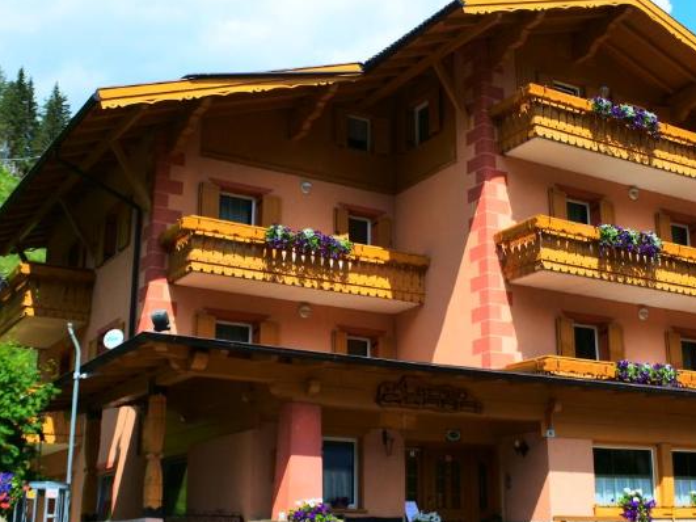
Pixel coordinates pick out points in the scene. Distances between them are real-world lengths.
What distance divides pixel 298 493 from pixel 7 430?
8249mm

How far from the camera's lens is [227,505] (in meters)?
21.6

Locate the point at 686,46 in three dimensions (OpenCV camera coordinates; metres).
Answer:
(8.95, -5.68, 28.10)

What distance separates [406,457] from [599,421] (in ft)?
14.2

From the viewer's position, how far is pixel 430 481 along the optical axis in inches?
957

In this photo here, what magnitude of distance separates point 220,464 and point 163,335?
510cm

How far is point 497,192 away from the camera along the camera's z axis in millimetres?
25291

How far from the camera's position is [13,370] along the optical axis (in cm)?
2496

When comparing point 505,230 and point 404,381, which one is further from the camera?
point 505,230

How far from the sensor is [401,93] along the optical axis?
1129 inches

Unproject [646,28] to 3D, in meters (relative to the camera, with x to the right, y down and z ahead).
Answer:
(7.84, -6.11, 27.91)

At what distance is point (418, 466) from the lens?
24.3 meters

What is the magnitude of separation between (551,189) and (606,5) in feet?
15.6

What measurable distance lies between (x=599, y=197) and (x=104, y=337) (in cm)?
1275

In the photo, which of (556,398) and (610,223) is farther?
(610,223)

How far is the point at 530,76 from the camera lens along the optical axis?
27.0 metres

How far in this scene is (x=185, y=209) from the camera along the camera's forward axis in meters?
24.5

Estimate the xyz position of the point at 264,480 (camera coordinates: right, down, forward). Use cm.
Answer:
(-158, 418, 2094)

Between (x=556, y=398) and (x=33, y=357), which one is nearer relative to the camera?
(x=556, y=398)

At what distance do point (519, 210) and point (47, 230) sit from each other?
48.3ft

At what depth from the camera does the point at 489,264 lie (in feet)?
80.6
